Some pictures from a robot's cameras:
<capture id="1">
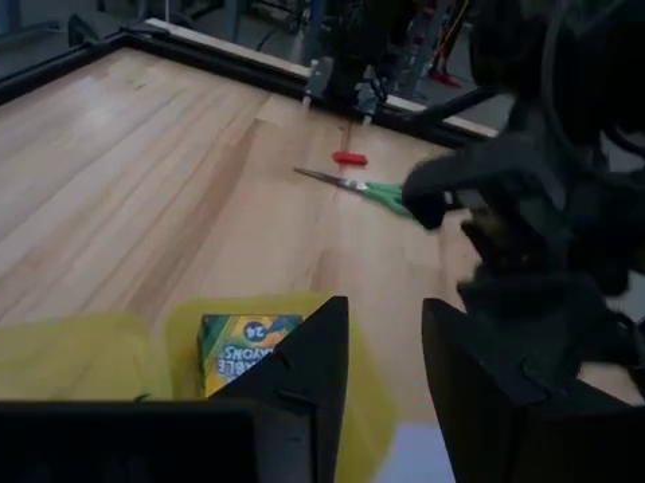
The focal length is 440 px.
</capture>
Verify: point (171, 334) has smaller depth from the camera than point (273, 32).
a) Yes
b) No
a) Yes
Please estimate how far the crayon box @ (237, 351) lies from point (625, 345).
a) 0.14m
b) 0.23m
b) 0.23m
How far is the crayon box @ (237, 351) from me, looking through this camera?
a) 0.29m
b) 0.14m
a) 0.29m
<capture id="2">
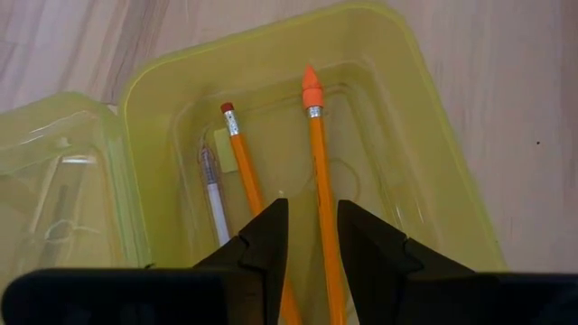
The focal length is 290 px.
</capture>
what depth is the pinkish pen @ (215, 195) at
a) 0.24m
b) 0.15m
b) 0.15m
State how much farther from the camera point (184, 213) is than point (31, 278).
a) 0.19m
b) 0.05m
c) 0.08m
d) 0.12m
d) 0.12m
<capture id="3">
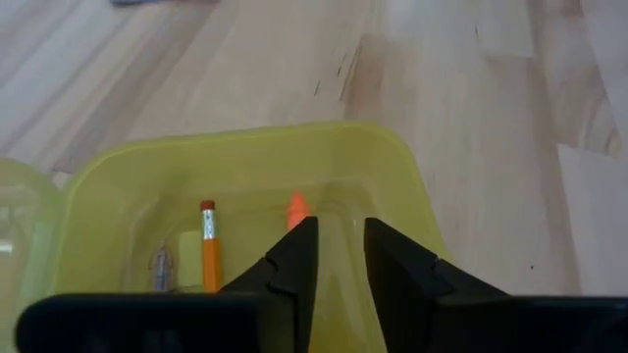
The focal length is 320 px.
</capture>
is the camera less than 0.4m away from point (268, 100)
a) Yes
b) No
a) Yes
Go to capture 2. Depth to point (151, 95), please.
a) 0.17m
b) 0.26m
a) 0.17m
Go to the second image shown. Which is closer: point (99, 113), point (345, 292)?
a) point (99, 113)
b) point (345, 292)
b) point (345, 292)
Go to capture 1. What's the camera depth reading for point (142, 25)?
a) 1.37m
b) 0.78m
b) 0.78m
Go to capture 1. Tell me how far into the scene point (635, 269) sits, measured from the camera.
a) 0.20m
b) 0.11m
a) 0.20m
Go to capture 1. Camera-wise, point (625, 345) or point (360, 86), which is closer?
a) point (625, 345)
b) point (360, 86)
a) point (625, 345)
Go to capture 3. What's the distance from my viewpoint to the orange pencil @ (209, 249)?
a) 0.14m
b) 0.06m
a) 0.14m
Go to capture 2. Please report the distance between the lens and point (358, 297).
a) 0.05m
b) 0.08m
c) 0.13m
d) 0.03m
b) 0.08m
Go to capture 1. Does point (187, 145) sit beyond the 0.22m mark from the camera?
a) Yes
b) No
a) Yes
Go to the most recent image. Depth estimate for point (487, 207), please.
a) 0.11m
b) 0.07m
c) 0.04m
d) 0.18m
d) 0.18m
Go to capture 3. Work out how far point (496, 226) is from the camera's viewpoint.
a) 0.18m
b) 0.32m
a) 0.18m
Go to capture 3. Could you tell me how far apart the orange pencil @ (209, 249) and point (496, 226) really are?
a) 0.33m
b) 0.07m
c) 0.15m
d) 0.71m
c) 0.15m
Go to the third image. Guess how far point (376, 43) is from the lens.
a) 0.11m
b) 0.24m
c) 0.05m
b) 0.24m
